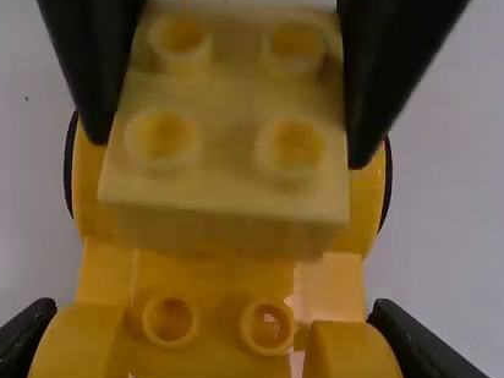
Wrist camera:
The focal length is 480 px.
1. Tell me how far into the scene the orange chassis seen at x=218, y=344 sits, measured from the camera.
[a] 5.0cm [b] 8.1cm [c] 3.1cm
b
